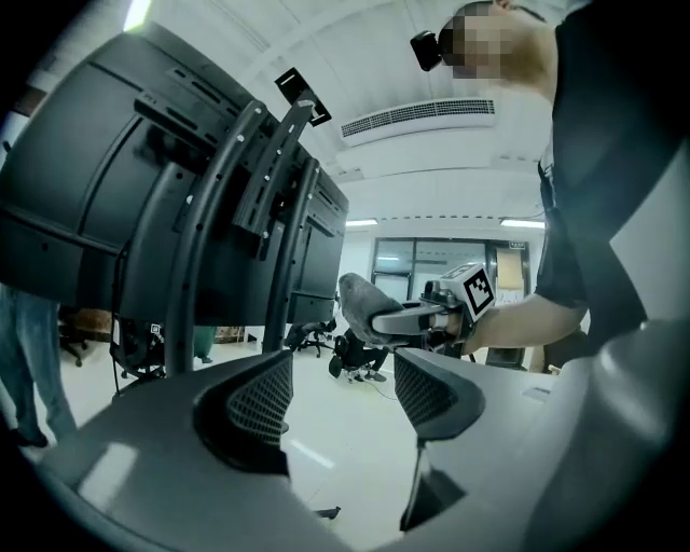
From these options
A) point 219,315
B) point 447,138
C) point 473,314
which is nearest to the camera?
point 473,314

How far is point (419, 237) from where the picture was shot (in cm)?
363.0

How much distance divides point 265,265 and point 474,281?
47.0 centimetres

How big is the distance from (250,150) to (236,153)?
0.300 feet

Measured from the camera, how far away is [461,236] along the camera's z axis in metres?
3.047

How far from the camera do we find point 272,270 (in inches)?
17.79

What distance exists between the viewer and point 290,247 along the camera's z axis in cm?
38.5

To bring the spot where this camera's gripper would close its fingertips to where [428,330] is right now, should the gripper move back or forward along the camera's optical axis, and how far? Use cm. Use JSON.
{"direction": "forward", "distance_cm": 9.6}

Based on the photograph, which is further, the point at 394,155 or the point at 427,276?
the point at 427,276

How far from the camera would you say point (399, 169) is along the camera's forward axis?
1.678 metres

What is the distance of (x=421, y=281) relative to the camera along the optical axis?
3.495m

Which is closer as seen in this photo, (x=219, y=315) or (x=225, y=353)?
(x=219, y=315)

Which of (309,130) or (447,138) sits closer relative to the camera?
(447,138)

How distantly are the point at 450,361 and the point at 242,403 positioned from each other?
8.7 cm

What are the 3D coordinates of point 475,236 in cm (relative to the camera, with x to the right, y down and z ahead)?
(282.5, -77.6, 290.4)

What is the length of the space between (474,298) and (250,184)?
0.469 m

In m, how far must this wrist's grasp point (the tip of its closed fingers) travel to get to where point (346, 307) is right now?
0.123

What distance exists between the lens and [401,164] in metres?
1.582

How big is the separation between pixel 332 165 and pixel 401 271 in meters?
2.718

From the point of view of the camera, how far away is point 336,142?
1722 mm

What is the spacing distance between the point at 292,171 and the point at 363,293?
16.31 inches

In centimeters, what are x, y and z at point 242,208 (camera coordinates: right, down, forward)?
(-21.7, -13.6, 30.1)

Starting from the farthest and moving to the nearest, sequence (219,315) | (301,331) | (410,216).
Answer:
(410,216), (301,331), (219,315)

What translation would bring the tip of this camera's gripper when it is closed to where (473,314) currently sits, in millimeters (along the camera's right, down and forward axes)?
(170, 4, 77)

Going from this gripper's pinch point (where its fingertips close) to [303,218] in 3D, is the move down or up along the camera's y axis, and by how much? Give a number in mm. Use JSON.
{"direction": "up", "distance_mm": 195}

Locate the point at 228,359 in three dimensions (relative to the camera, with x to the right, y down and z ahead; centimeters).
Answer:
(-153.9, 115.4, 174.6)

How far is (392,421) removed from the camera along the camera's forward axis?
1.218 metres
